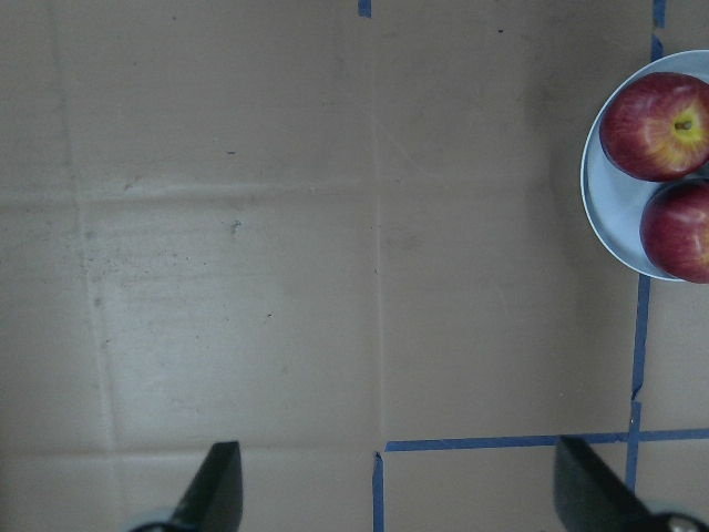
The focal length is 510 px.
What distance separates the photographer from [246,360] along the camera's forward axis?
453 millimetres

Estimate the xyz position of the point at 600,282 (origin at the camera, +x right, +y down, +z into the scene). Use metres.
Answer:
(0.209, 0.017, 0.445)

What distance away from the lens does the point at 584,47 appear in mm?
412

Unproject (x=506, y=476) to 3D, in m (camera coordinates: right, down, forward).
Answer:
(0.135, 0.199, 0.475)

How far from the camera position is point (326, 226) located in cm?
43.4

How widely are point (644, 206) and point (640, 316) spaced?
97 millimetres

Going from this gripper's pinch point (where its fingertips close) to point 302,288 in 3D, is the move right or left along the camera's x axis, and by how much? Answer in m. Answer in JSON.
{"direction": "left", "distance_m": 0.061}

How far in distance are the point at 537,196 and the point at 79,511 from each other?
50.5 centimetres

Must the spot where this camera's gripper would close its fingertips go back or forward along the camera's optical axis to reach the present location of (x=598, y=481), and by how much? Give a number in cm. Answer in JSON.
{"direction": "back", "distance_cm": 4.0}

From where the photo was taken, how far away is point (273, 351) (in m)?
0.45

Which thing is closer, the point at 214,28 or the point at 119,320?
the point at 214,28

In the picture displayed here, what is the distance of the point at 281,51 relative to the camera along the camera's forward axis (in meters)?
0.41

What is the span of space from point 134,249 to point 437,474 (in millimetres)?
337

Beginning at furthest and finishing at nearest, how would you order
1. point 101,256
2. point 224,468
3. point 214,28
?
1. point 101,256
2. point 214,28
3. point 224,468

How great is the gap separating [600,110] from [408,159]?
5.99 inches

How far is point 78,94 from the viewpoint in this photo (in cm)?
41.1

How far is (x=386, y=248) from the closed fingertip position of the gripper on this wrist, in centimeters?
28.8

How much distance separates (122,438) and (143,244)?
18.0 cm

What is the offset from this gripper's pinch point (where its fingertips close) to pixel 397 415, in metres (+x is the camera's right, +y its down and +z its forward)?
(0.022, 0.078, 0.304)

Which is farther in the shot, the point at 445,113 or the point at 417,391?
the point at 417,391

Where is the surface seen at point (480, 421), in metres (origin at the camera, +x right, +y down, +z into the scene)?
(0.108, 0.145, 0.466)

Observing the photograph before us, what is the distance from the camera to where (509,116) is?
42.1 cm

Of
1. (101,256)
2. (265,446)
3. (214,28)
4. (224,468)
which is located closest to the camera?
(224,468)

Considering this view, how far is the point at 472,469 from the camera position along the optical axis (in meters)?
0.47

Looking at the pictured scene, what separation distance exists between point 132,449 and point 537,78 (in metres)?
0.48

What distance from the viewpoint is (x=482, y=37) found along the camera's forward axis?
0.41 meters
